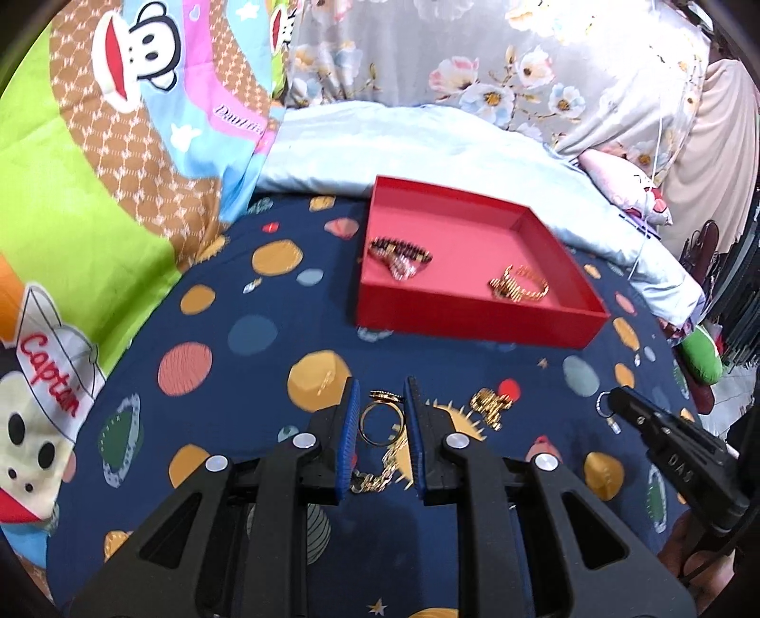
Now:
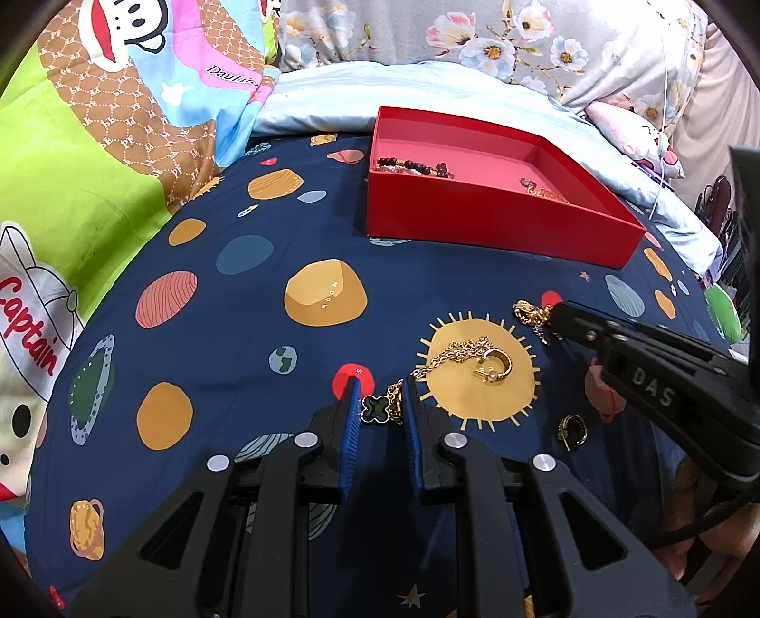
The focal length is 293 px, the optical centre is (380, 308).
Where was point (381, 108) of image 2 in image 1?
[378, 178]
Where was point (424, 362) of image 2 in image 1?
[394, 442]
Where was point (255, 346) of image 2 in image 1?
[266, 423]
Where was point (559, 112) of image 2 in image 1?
[552, 160]
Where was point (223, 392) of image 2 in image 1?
[242, 458]
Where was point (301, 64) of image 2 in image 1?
[306, 99]
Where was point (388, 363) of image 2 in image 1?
[368, 443]
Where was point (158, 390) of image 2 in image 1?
[187, 450]
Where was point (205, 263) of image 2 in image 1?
[218, 339]
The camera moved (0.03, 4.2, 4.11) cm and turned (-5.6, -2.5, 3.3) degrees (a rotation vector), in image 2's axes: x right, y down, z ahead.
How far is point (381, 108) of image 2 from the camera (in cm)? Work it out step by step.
Match in image 1: (378, 178)
Lens distortion: too large to triangulate
Depth by eye ≈ 31.3 cm
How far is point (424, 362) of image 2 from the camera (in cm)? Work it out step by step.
Match in image 1: (394, 442)
Lens distortion: too large to triangulate
Depth by eye ≈ 13.9 cm
